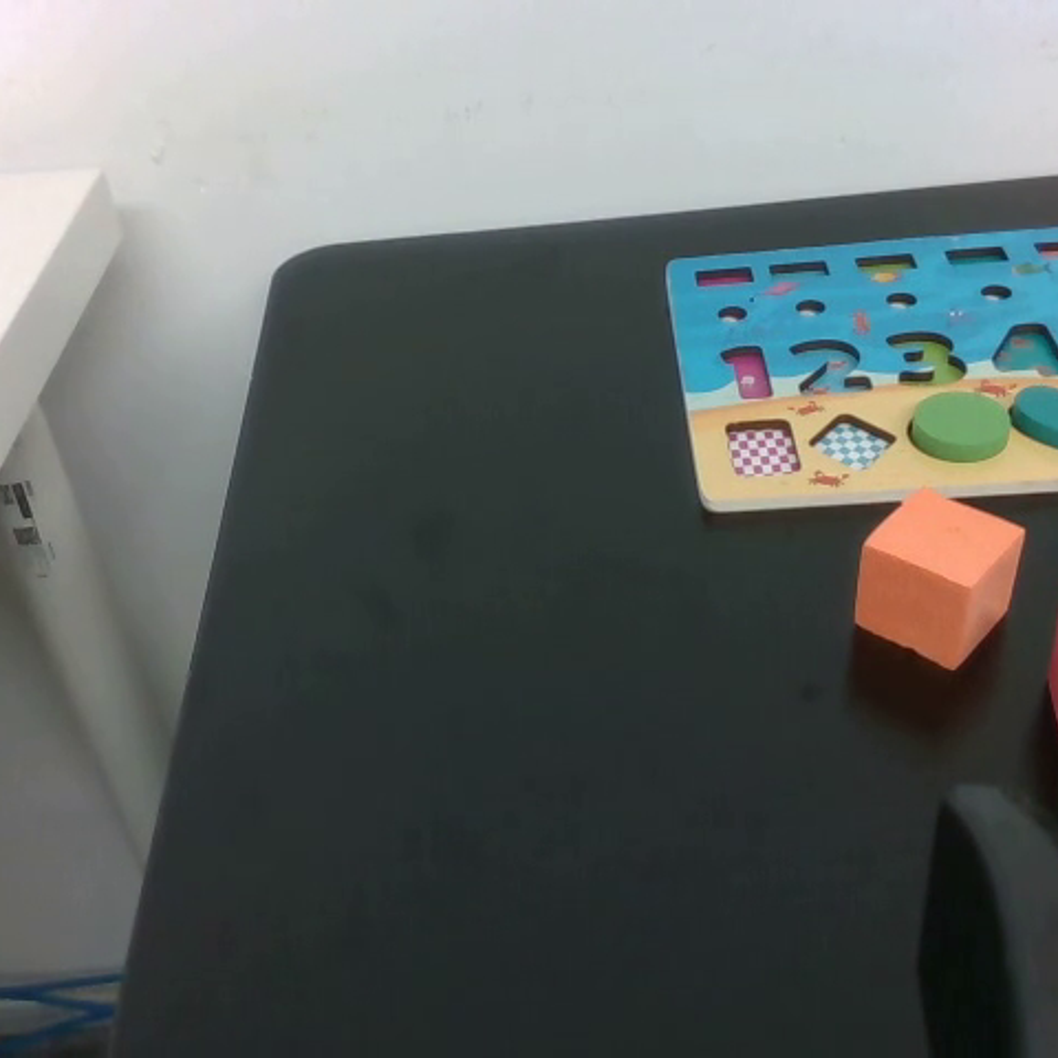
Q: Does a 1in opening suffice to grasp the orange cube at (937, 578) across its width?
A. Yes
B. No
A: B
